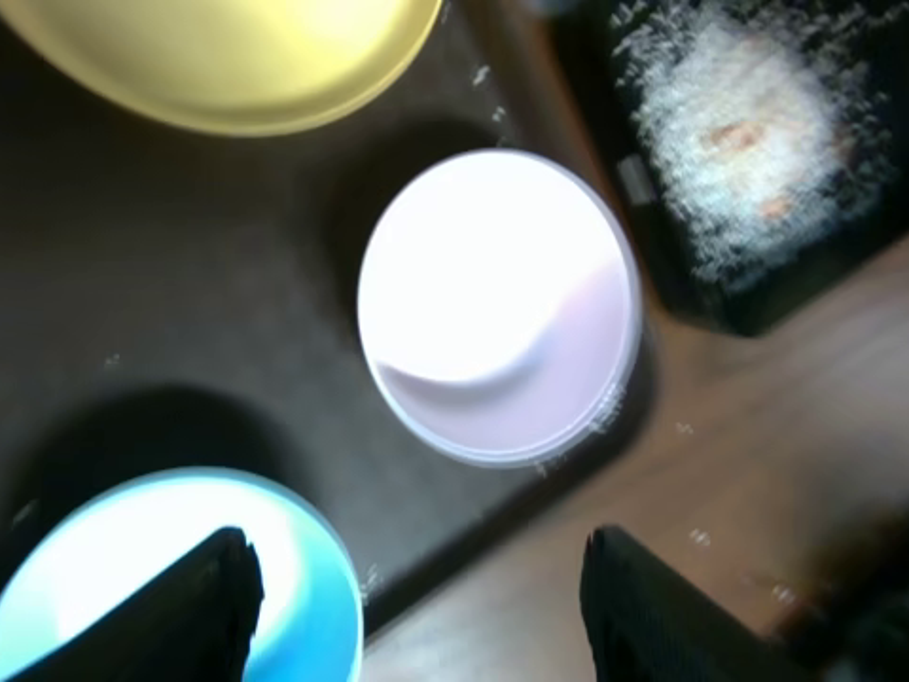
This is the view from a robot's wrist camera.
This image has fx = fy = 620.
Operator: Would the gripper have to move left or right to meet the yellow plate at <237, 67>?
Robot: Looks like left.
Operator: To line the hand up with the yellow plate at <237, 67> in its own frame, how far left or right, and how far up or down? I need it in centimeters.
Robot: Move 6.9 centimeters left and 6.3 centimeters up.
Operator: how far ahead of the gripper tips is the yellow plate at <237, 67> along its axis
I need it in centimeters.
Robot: Estimated 19.7 centimeters.
